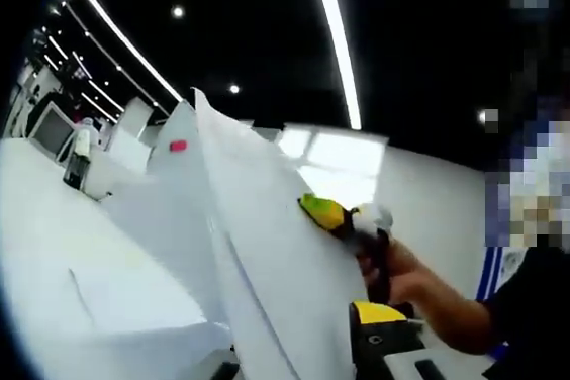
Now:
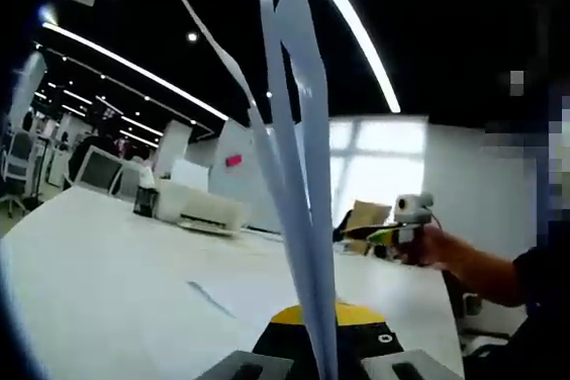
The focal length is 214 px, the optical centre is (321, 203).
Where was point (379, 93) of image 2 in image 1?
[342, 105]
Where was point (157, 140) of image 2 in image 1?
[117, 116]
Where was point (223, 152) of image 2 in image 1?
[169, 134]
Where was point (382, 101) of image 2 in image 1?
[344, 114]
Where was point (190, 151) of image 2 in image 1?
[146, 133]
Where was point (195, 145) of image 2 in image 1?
[152, 128]
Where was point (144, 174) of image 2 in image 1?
[81, 138]
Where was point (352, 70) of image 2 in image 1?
[322, 79]
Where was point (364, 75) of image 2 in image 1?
[332, 87]
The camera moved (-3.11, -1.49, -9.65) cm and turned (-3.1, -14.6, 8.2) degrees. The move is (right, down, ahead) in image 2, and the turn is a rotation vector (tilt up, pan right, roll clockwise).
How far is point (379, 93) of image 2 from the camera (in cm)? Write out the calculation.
Same point in image 1: (342, 105)
Lens distortion: too large to triangulate
Depth ≈ 286.5 cm
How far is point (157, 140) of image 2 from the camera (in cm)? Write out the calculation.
Same point in image 1: (117, 116)
Lens distortion: too large to triangulate
Depth ≈ 481.6 cm
